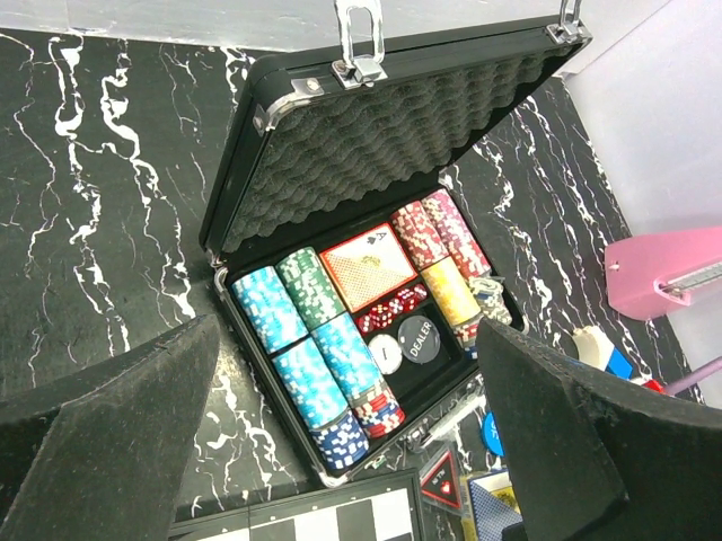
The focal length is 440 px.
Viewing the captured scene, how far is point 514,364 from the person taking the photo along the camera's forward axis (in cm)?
11.5

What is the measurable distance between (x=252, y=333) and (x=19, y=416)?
30.8 cm

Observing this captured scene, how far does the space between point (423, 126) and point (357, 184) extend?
0.087 meters

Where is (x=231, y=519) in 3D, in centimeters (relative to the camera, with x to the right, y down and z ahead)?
(-9.1, 18.5, 33.1)

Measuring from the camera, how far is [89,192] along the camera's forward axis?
14.89 inches

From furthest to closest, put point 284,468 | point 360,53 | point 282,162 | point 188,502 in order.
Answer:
point 284,468
point 188,502
point 282,162
point 360,53

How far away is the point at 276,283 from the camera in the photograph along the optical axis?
379 millimetres

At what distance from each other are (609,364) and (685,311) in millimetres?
252

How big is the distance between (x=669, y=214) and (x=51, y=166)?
830 mm

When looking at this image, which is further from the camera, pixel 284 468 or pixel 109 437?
pixel 284 468

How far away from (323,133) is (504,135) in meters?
0.472

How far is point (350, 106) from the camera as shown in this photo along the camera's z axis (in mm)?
261

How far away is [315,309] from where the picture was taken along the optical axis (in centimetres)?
38.9

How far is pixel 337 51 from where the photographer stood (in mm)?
214

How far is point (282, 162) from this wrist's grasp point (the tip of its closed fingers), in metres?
0.161

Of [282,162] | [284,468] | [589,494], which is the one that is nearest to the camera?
[589,494]

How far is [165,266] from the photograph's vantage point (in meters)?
0.387

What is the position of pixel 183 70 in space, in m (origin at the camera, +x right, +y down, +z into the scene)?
(-0.175, -0.211, 0.453)

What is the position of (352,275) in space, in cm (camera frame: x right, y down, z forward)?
(0.0, 0.1, 43.3)

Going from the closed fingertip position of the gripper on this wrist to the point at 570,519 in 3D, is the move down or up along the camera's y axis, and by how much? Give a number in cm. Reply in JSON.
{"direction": "down", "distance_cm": 3.0}

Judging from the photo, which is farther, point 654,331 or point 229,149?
point 654,331

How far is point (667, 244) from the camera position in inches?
23.62

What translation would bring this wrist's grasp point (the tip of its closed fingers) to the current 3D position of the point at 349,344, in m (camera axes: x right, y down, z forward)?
(-0.001, 0.043, 0.239)

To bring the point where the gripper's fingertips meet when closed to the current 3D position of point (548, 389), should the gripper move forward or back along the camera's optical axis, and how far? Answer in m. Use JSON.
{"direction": "back", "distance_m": 0.054}

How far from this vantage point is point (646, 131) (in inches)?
28.02

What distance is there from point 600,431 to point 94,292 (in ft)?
1.240

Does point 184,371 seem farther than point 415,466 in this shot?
No
